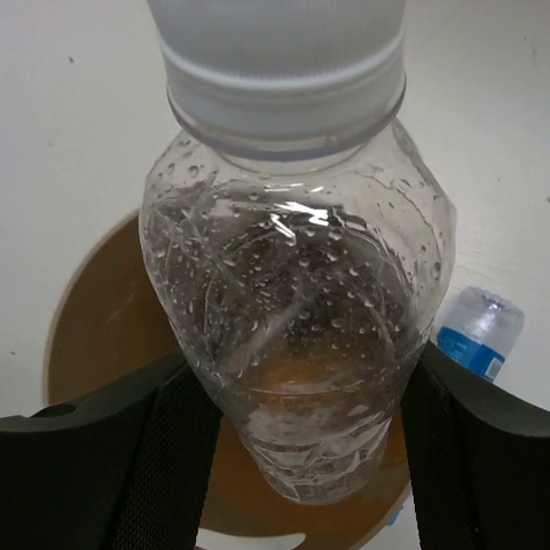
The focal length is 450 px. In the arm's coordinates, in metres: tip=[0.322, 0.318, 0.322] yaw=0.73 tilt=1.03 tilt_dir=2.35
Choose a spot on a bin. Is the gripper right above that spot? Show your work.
Bin: at (86, 332)
Going straight down, the gripper lands at: (350, 341)
Gap right in the image ≈ -0.130 m
Gap up in the image ≈ 0.001 m
Image right, in the arm's axes = (cos(yaw), sin(yaw)) = (cos(0.73), sin(0.73)) = (0.745, 0.667)
Image up, in the arm's axes = (-sin(yaw), cos(yaw)) = (-0.667, 0.745)
Move = gap right × image right + gap up × image up = -0.130 × (0.745, 0.667) + 0.001 × (-0.667, 0.745) = (-0.098, -0.086) m
New position = tip + move = (0.322, 0.318) + (-0.098, -0.086) = (0.224, 0.232) m
Length of the move = √((-0.098)² + (-0.086)²) = 0.130 m
Lined up (within 0.02 m)? 0.130 ≥ 0.02, so no
